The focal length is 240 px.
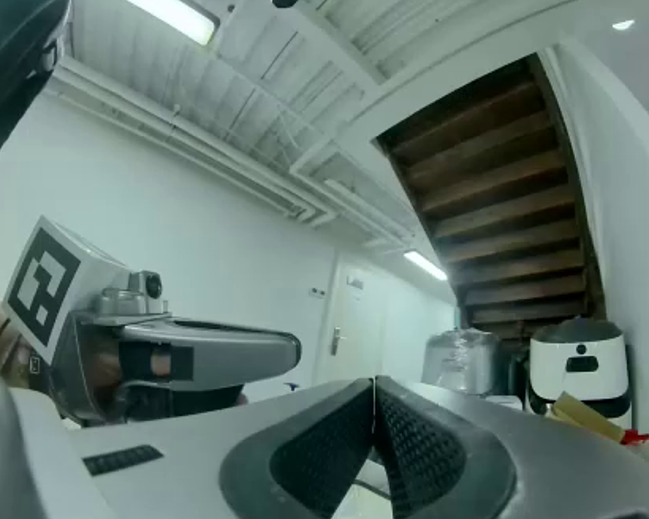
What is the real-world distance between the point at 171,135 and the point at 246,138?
673mm

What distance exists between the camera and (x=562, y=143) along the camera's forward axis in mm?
948

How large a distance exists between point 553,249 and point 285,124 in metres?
2.462

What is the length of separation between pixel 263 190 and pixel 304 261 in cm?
88.4

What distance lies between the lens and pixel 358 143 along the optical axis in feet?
5.594

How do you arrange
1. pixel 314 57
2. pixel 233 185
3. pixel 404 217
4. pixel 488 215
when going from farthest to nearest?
pixel 404 217 → pixel 233 185 → pixel 488 215 → pixel 314 57

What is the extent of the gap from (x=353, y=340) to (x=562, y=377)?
2.345 meters

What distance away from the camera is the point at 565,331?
0.797 metres

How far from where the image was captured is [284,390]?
7.416ft

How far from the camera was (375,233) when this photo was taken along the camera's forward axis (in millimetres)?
2934

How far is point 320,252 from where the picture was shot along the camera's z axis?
288.0 cm

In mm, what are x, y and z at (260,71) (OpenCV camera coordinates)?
(-527, -1379, 1546)

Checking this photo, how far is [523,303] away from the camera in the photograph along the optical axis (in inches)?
69.61

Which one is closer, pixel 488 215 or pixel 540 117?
pixel 540 117

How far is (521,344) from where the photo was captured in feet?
5.437

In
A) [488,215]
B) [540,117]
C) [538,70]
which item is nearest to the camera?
[538,70]

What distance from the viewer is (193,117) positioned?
6.638 ft

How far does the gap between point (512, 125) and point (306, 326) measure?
101.33 inches

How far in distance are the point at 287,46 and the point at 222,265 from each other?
183.0cm

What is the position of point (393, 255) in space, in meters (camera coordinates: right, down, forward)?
(1.077, -0.064, 3.666)

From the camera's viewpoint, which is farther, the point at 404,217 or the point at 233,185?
the point at 404,217

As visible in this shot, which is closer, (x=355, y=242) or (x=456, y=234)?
(x=456, y=234)

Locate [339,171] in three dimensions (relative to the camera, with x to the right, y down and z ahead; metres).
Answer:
(0.131, -0.865, 2.294)
